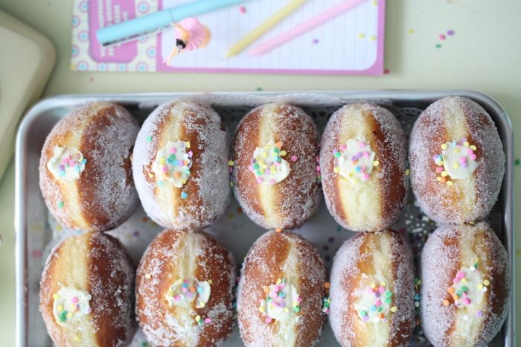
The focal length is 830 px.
Input: Length of the straight line joining the point at (x=296, y=165) and the doughnut @ (x=363, y=167)? Measure in mm.
Output: about 45 millimeters
Input: Along the viewing direction, how far away is the doughnut @ (x=363, y=167)? Measure in mm.
Output: about 532 millimeters
Input: How far into the scene is the point at (x=385, y=247), counting from the camera? Measure in mm.
Output: about 545 millimeters
Input: How far back from the lens is the sugar-coated doughnut @ (x=90, y=167)? Measure in mm.
Output: about 556 millimeters
Input: depth of the point at (x=296, y=165)
Measure in mm.
Output: about 548 millimeters
Input: How far does the sugar-coated doughnut @ (x=90, y=167) sit from the point at (x=108, y=203)? Measure in mm.
Output: about 28 millimeters
Input: What depth does the camera see the point at (x=108, y=203) at? Measure in mm.
Output: about 567 millimeters
